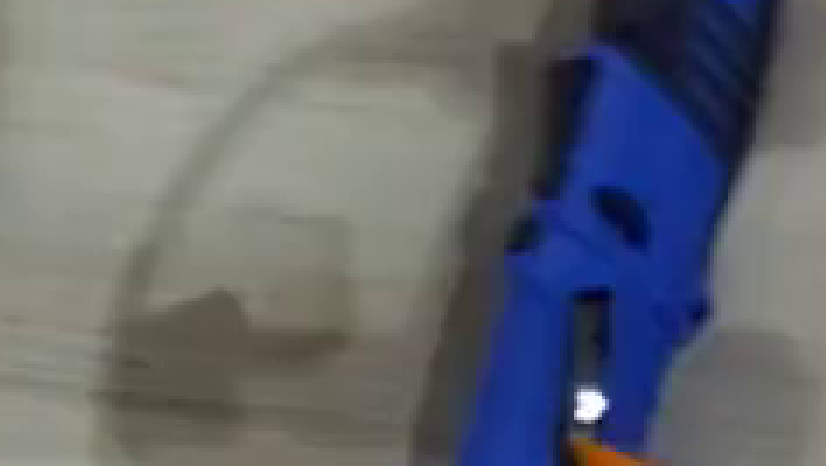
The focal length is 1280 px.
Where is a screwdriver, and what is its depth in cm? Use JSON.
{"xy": [638, 159], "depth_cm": 30.9}
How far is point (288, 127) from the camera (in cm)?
35.2
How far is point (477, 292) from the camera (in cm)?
35.6
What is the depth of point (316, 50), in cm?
34.7
